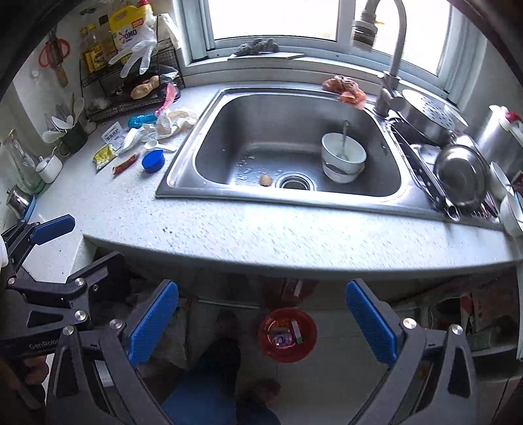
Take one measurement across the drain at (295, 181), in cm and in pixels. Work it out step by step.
Real size ≈ 9.9 cm
Endpoints: (277, 179), (312, 183)
Apparent size = √((312 − 277)² + (183 − 179)²) = 35 px
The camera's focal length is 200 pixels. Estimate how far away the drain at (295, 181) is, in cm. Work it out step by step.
Depth = focal length × real size ÷ apparent size = 200 × 9.9 ÷ 35 = 56.6 cm
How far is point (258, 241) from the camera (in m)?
0.236
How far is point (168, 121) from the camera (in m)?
0.339
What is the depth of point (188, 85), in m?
0.514
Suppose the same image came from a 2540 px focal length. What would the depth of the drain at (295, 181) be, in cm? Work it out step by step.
Depth = focal length × real size ÷ apparent size = 2540 × 9.9 ÷ 35 = 718.5 cm
